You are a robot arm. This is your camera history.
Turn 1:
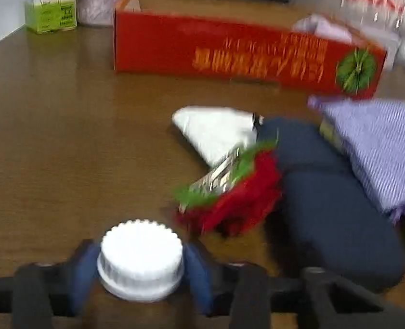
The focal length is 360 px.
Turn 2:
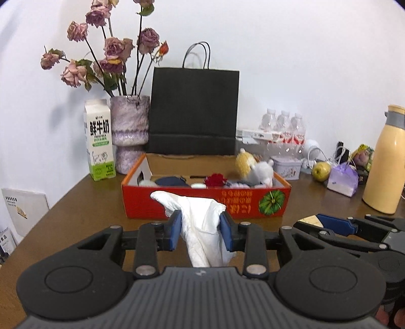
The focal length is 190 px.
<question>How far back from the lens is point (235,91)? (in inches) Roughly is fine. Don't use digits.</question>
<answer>twenty inches</answer>
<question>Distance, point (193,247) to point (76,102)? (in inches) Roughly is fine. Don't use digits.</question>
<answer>twenty-eight inches</answer>
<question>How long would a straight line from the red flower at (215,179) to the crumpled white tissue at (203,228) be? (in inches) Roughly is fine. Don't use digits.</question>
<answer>thirteen inches</answer>
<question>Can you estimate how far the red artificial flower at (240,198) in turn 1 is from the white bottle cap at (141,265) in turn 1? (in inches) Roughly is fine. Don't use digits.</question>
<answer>two inches</answer>
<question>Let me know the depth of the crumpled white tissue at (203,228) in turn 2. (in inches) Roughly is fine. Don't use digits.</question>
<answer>five inches</answer>
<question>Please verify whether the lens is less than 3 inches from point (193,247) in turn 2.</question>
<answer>no</answer>
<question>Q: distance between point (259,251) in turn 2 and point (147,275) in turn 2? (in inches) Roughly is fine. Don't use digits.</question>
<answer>two inches</answer>
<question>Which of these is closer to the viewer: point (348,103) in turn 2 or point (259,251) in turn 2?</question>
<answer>point (259,251) in turn 2</answer>
